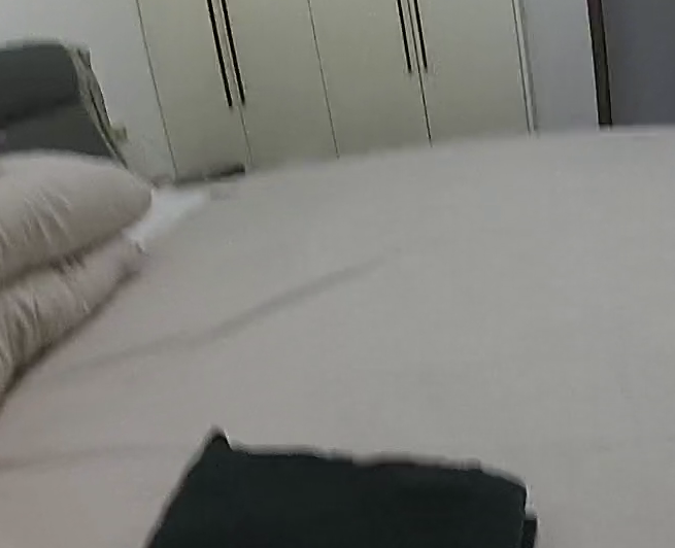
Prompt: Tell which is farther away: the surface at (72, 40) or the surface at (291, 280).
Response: The surface at (72, 40)

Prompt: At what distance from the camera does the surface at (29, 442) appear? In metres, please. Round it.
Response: Approx. 0.7 m

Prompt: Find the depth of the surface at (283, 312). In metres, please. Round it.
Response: Approx. 0.8 m

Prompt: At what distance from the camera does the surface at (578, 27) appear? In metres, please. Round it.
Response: Approx. 2.7 m

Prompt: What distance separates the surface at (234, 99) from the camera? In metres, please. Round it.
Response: Approx. 2.8 m

